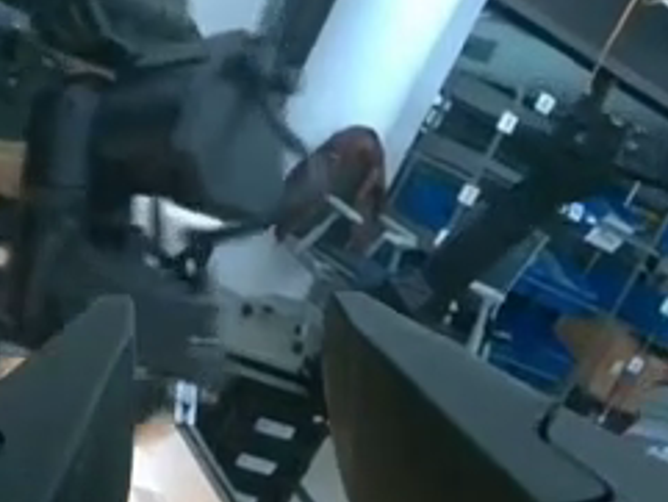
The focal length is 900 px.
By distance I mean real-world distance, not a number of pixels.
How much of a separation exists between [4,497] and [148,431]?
67.3cm

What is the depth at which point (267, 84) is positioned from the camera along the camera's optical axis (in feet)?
1.22

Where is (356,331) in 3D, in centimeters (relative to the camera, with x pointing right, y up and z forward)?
(0.2, -0.8, 9.7)

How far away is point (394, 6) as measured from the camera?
493.4 centimetres

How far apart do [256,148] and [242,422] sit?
23.43 inches

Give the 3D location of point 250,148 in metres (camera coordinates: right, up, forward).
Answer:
(-0.035, 0.042, 0.365)

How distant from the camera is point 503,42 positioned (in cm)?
523.4

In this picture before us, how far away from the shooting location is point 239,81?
0.37 meters

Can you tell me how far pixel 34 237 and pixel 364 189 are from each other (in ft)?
14.94

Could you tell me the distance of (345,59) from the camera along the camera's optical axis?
4.92 metres

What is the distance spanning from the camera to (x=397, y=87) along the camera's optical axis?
5.07 meters

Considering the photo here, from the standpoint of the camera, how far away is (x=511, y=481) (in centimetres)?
6.7

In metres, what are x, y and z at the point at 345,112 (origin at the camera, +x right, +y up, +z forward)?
(0.045, 0.768, 5.007)

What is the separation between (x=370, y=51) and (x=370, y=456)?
4995mm

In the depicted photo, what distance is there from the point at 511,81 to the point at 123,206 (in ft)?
16.72

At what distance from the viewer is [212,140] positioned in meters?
0.35

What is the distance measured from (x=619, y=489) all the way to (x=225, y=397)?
0.85 m

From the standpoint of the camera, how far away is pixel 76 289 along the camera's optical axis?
0.39 metres
